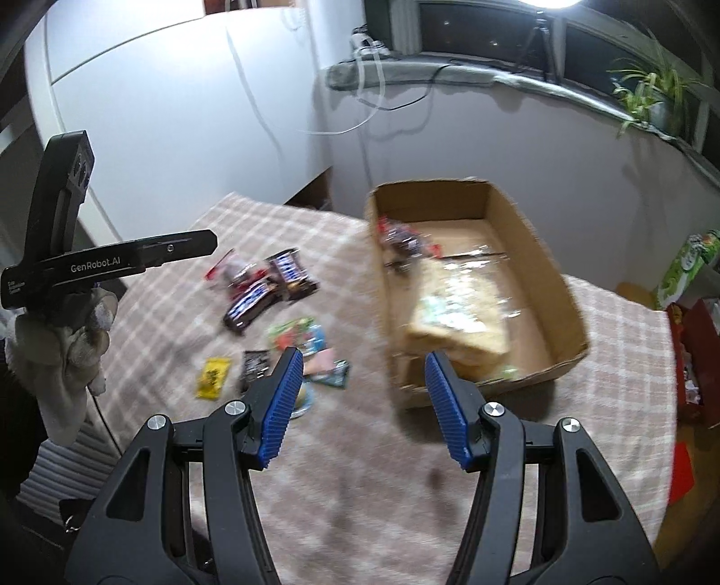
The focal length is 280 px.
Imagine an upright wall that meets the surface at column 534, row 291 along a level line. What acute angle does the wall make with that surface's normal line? Around 82 degrees.
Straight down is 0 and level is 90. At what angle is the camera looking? Around 40 degrees.
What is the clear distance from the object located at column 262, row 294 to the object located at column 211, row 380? Around 3 centimetres.
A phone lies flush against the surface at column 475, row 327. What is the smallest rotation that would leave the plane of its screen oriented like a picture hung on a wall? Around 71 degrees.
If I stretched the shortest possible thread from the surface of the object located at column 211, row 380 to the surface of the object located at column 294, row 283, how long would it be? Around 9 centimetres.
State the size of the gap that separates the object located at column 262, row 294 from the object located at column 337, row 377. Around 9 centimetres.
